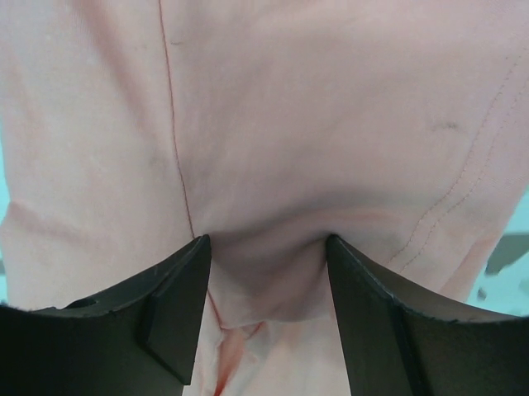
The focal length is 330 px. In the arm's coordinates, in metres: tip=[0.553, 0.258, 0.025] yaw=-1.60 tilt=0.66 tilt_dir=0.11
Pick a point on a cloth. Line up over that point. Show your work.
Cloth: pixel (273, 165)
Going straight down, the gripper lands at: (268, 242)
Gap right in the image ≈ 0.003 m
Gap up in the image ≈ 0.036 m
Image right, in the arm's axes = (cos(yaw), sin(yaw)) = (cos(-1.60), sin(-1.60)) = (-0.029, -1.000)
Image up, in the arm's axes = (-sin(yaw), cos(yaw)) = (1.000, -0.029)
Move = gap right × image right + gap up × image up = 0.003 × (-0.029, -1.000) + 0.036 × (1.000, -0.029) = (0.036, -0.004) m
New position = tip + move = (0.553, 0.258) + (0.036, -0.004) = (0.589, 0.254) m
Length of the move = √(0.036² + (-0.004)²) = 0.036 m
Lined up before moving (within 0.02 m)? 0.036 ≥ 0.02, so no
